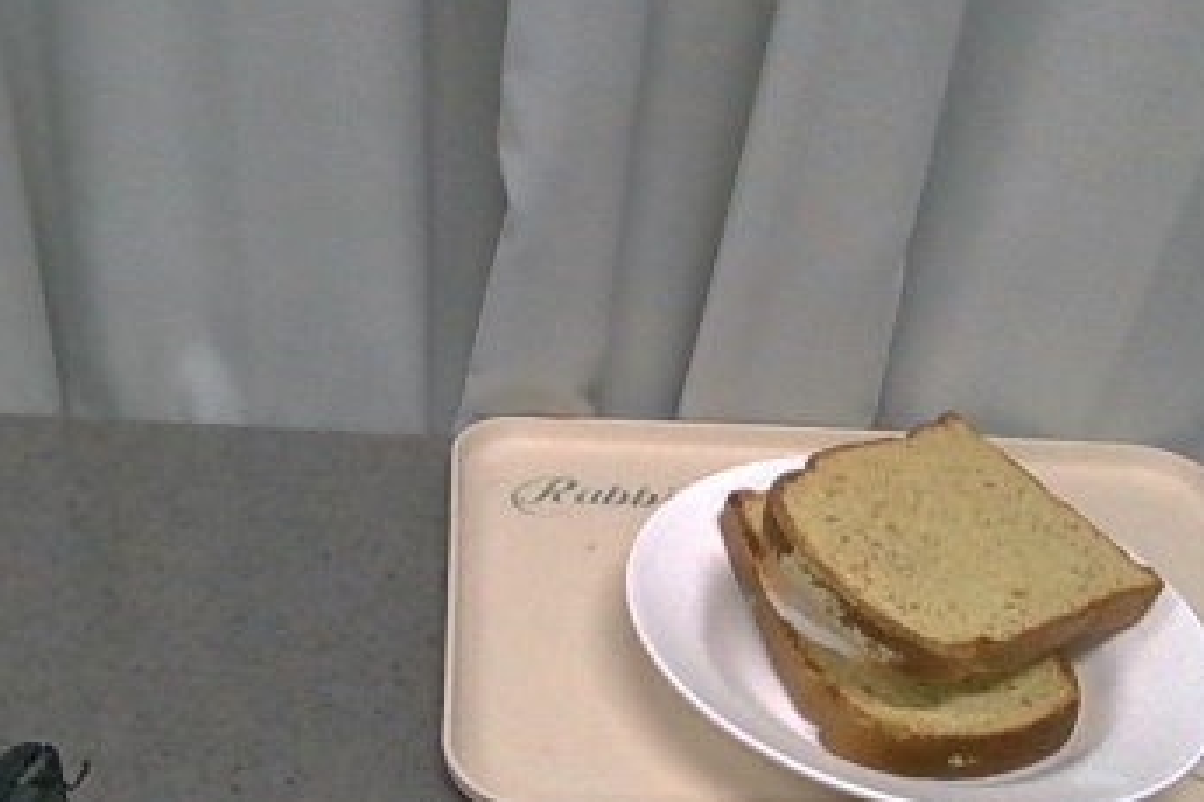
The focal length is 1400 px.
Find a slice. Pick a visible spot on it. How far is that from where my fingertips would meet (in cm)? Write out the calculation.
Where the fingertips would meet: at (641, 792), depth ≈ 10.2 cm
Slice: at (946, 555), depth ≈ 50.9 cm
Ahead = object depth − fingertip depth = 50.9 − 10.2 = 40.7 cm
Right of the fingertips ≈ 15.3 cm
Down from the fingertips ≈ -1.2 cm
Total distance = √(ahead² + right² + down²) = √(40.7² + 15.3² + (-1.2)²) = 43.5 cm
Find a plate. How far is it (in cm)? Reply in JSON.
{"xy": [1149, 677], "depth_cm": 52.5}
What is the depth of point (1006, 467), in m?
0.562
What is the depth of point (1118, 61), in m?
0.590
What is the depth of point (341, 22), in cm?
58.0
